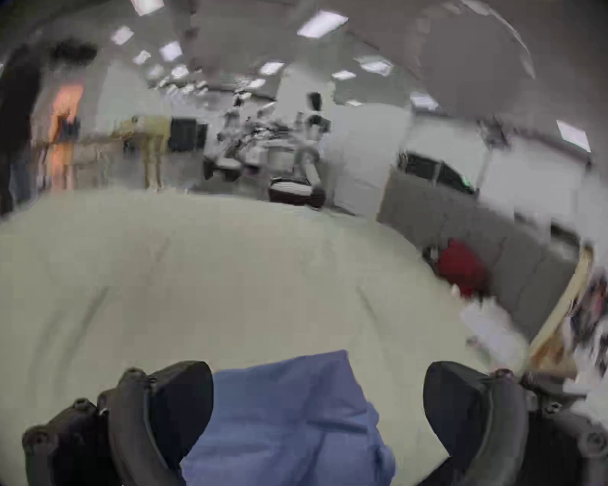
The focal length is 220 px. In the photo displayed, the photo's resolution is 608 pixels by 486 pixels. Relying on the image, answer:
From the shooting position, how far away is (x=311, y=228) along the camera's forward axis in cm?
93.3

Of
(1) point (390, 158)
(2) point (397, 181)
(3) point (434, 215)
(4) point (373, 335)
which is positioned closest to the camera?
(4) point (373, 335)

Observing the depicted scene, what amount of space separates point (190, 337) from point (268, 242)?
43.2 cm

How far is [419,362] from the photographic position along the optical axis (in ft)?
1.142

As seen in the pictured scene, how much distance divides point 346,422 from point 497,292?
82.5cm

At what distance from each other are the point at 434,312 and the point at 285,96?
6.235 metres

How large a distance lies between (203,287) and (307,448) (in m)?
0.331

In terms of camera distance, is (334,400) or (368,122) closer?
(334,400)

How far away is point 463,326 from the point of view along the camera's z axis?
0.498 meters

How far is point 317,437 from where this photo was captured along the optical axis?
0.185 m

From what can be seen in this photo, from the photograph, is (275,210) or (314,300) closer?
(314,300)

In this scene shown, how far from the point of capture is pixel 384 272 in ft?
2.283

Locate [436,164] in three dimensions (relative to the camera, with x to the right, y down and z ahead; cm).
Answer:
(250.1, -158.0, 351.5)

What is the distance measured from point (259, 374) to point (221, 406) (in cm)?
6.9

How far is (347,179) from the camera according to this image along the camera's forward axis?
3.302 metres

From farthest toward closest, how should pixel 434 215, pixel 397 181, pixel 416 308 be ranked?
1. pixel 397 181
2. pixel 434 215
3. pixel 416 308

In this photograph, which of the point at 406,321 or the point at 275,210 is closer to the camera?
the point at 406,321

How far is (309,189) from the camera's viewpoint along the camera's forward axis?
271.5 cm

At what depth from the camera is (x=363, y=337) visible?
385 mm

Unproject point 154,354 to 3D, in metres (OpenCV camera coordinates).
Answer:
(-0.208, 0.147, 0.226)

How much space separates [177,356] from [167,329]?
5.6 cm

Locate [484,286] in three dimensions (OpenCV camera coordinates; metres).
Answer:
(0.720, 0.160, 0.656)

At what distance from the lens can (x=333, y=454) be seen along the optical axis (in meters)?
0.167
